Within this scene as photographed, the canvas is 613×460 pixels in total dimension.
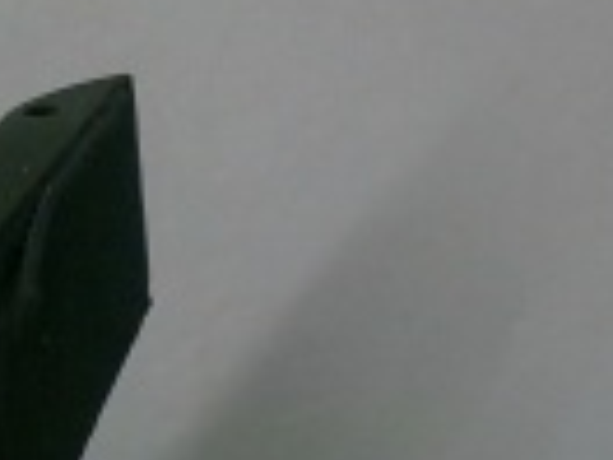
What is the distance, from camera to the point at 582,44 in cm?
17.4

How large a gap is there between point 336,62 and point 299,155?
0.019m

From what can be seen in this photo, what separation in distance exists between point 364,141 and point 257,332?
3.6 centimetres

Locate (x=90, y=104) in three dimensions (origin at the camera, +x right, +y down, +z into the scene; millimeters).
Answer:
(-20, -12, 93)

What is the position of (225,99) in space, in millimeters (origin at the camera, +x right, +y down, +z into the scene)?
(-13, -21, 164)

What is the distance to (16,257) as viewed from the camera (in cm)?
7.5

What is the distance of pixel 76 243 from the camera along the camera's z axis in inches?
3.34

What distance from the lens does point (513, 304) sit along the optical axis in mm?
152

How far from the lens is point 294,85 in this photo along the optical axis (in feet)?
0.546

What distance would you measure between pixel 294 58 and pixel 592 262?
0.059 meters

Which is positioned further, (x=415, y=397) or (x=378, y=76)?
(x=378, y=76)

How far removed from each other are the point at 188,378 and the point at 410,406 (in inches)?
1.23

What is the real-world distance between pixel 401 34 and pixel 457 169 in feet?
0.091

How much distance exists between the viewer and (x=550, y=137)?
166mm

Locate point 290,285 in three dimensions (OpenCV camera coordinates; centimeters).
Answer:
(-0.2, 0.8, 15.1)

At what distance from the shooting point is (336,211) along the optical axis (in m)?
0.157

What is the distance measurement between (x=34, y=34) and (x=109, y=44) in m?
0.012

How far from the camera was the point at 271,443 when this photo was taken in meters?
0.141

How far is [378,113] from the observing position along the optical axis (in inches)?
6.50
